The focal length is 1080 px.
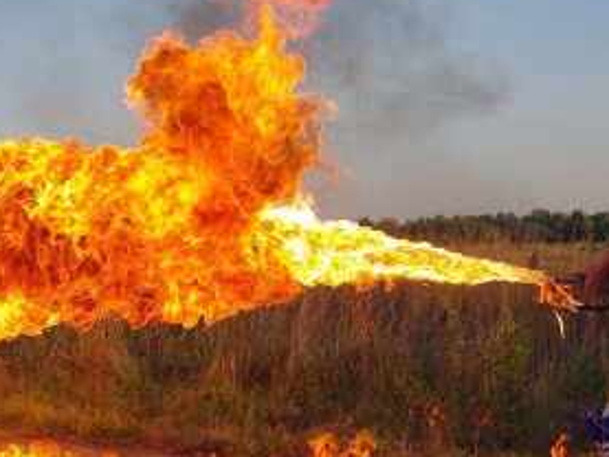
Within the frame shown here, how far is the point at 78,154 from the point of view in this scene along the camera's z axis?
612cm

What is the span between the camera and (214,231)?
600 centimetres

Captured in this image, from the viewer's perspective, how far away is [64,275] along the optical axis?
6.15 m

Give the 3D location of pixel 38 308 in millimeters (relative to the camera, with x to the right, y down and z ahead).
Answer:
(-1476, 453, 6265)

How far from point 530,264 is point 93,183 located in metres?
6.70

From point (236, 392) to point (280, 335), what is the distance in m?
1.54

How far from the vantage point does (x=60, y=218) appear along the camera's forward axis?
19.8ft

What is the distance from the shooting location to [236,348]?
10294 millimetres

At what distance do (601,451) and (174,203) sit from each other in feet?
9.65

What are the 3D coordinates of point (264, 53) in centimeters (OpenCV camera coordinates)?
(-21, -96, 605)

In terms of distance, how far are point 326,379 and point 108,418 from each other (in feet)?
6.55

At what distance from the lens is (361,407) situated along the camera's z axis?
8.50 meters

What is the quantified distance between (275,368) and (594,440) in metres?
3.76

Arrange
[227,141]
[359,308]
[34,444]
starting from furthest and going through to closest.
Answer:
1. [359,308]
2. [34,444]
3. [227,141]

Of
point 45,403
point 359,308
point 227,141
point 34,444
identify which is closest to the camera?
point 227,141

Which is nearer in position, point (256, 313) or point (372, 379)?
point (372, 379)

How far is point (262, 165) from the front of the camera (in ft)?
19.6

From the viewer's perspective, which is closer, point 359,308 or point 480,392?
point 480,392

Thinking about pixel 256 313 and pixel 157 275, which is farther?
pixel 256 313

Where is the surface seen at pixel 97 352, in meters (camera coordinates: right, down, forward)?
(-1.92, 1.17, 10.39)

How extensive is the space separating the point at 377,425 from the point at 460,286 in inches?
161

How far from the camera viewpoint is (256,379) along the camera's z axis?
986 centimetres

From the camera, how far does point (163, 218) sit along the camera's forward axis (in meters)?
6.00
